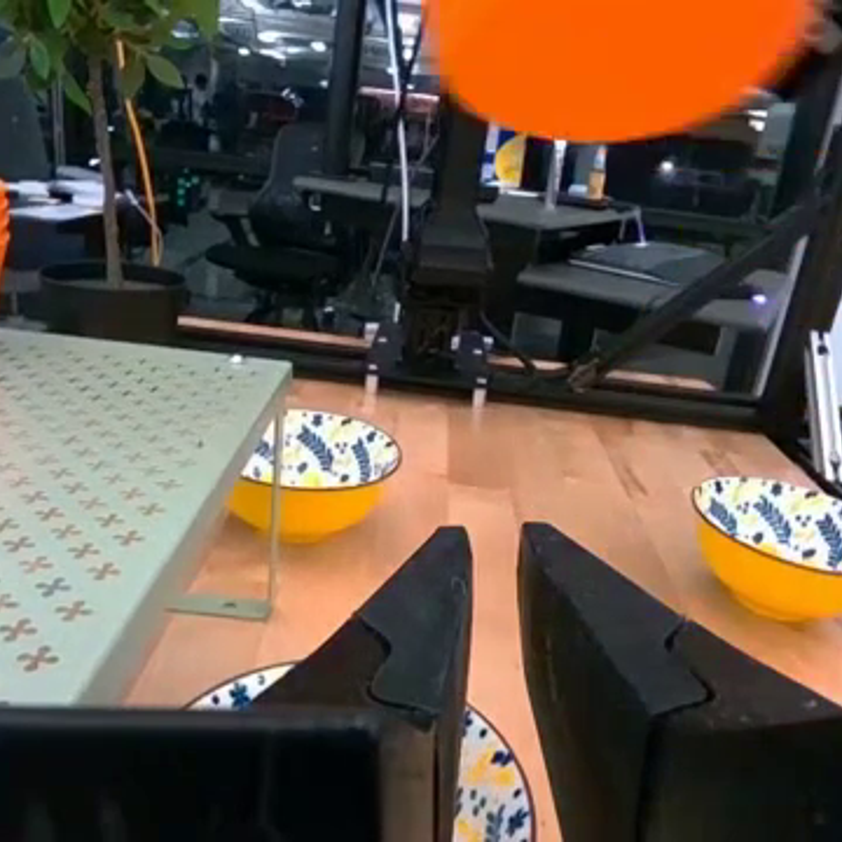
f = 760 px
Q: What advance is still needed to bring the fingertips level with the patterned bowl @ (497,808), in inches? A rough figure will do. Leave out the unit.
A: 3
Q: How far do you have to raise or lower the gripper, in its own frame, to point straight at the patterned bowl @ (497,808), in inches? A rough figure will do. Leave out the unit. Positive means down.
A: 5
